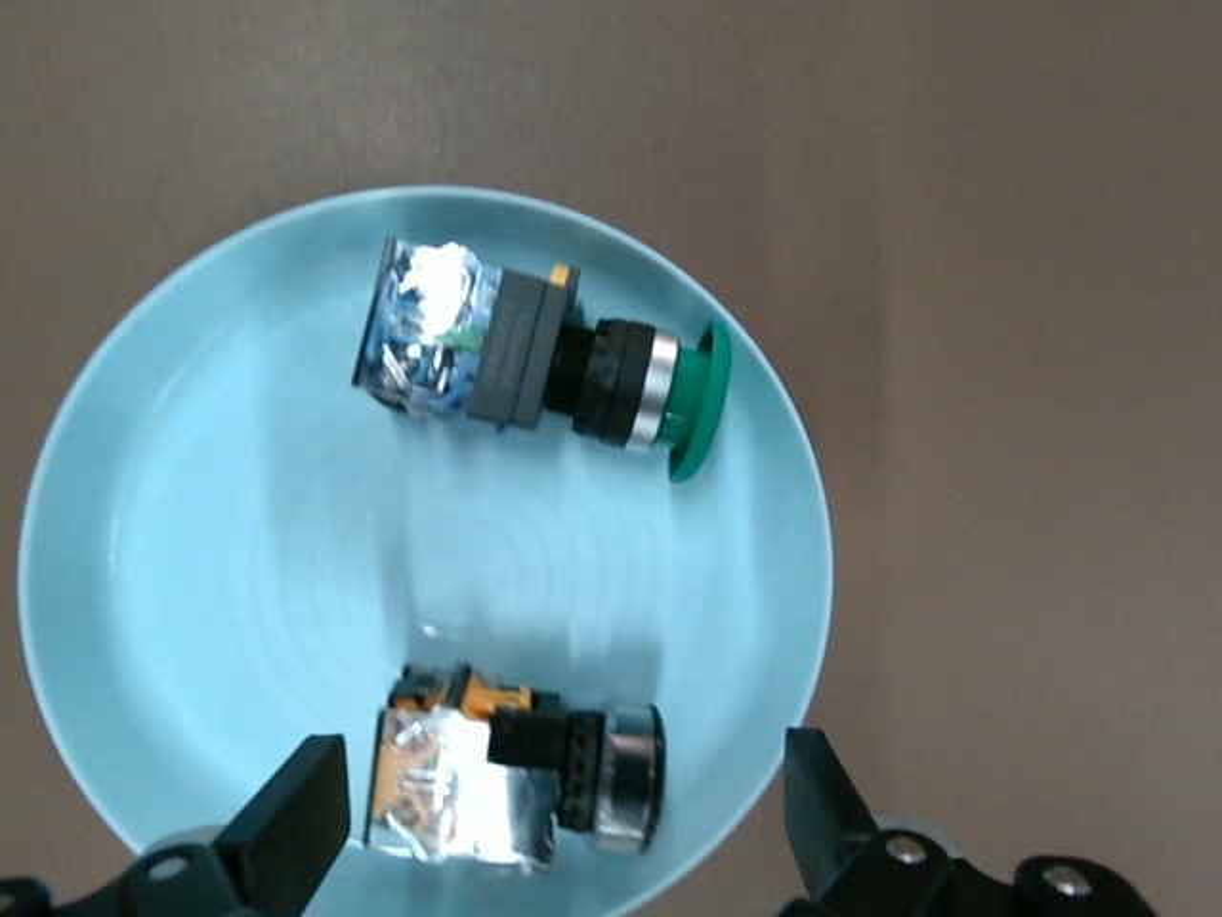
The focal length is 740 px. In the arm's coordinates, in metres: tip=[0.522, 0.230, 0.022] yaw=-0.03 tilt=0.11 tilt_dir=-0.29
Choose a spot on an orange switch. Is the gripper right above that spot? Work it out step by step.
Orange switch: pixel (516, 767)
Where the gripper would land: (568, 721)
Offset right in the image ≈ -0.013 m
Offset up in the image ≈ -0.007 m
Image right, in the arm's axes = (cos(yaw), sin(yaw)) = (cos(-0.03), sin(-0.03)) = (1.000, -0.030)
Image up, in the arm's axes = (-sin(yaw), cos(yaw)) = (0.030, 1.000)
Move = offset right * image right + offset up * image up = -0.013 * (1.000, -0.030) + (-0.007) * (0.030, 1.000) = (-0.013, -0.007) m
Goal = tip + move = (0.522, 0.230) + (-0.013, -0.007) = (0.509, 0.223) m
Length of the move = sqrt((-0.013)^2 + (-0.007)^2) = 0.015 m
Lined up (within 0.02 m)? 0.015 < 0.02, so yes
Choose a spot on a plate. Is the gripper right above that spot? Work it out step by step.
Plate: pixel (193, 574)
Where the gripper would land: (568, 721)
Offset right in the image ≈ -0.090 m
Offset up in the image ≈ 0.036 m
Image right, in the arm's axes = (cos(yaw), sin(yaw)) = (cos(-0.03), sin(-0.03)) = (1.000, -0.030)
Image up, in the arm's axes = (-sin(yaw), cos(yaw)) = (0.030, 1.000)
Move = offset right * image right + offset up * image up = -0.090 * (1.000, -0.030) + 0.036 * (0.030, 1.000) = (-0.089, 0.039) m
Goal = tip + move = (0.522, 0.230) + (-0.089, 0.039) = (0.433, 0.269) m
Length of the move = sqrt((-0.089)^2 + 0.039^2) = 0.097 m
Lined up (within 0.02 m)? 0.097 >= 0.02, so no
